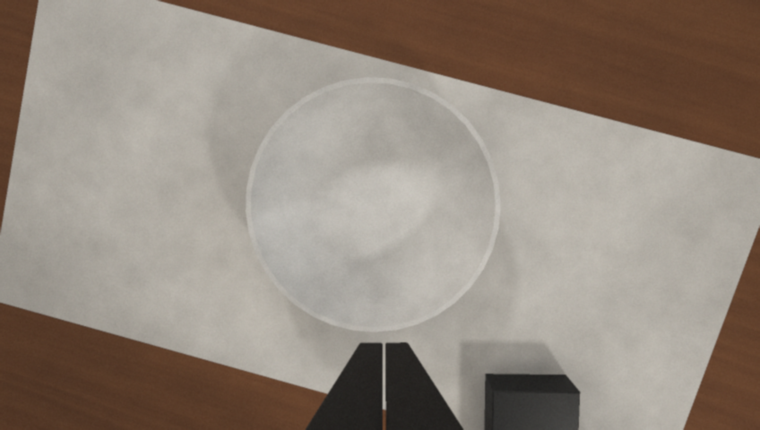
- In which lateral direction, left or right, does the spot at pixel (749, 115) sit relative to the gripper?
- Right
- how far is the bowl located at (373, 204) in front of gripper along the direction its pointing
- 14.9 cm
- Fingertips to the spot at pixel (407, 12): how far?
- 22.2 cm
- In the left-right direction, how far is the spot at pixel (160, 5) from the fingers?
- 14.5 cm to the left
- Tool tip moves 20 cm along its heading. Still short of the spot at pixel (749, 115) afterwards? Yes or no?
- No
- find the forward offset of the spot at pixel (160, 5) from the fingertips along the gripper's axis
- 15.4 cm
